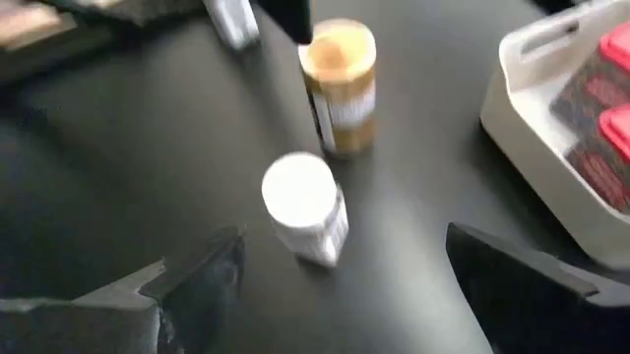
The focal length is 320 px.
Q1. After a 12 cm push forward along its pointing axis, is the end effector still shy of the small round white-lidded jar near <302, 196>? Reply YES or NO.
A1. NO

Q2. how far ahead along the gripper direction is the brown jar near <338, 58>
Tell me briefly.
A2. That'd be 16.4 cm.

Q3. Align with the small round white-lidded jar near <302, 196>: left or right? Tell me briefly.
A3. left

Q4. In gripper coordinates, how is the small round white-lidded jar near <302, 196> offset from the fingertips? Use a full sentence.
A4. It's 1.8 cm left, 2.7 cm down and 9.2 cm forward in the gripper's frame.

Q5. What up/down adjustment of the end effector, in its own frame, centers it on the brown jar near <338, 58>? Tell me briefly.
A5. That's 5.6 cm up, gripper frame.

